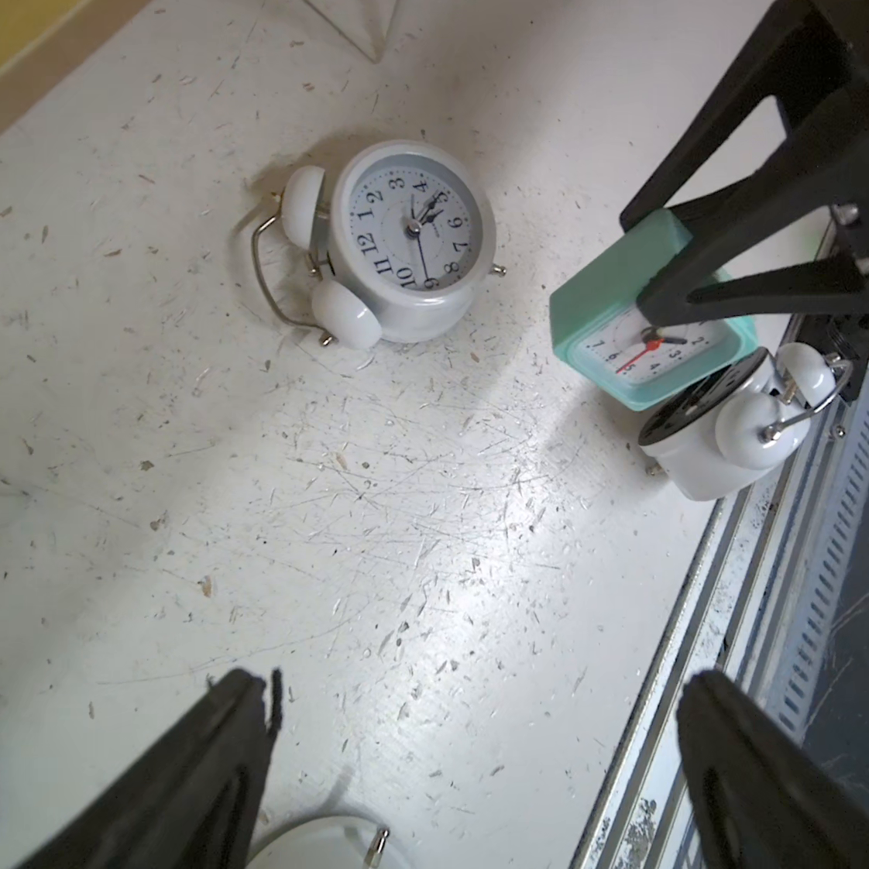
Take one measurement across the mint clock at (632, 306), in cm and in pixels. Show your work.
Actual span ~ 6.4 cm
Endpoints: (597, 258), (688, 384)
Apparent span = sqrt((688 - 597)**2 + (384 - 258)**2) = 155 px
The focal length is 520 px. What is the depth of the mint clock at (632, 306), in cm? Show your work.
Distance from the camera = focal length * actual span / apparent span = 520 * 6.4 / 155 = 21.5 cm
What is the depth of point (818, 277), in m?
0.15
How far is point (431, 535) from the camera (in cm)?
26.8
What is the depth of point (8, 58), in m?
0.09
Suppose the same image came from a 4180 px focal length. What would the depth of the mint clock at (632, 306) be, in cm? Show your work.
Distance from the camera = focal length * actual span / apparent span = 4180 * 6.4 / 155 = 172.6 cm
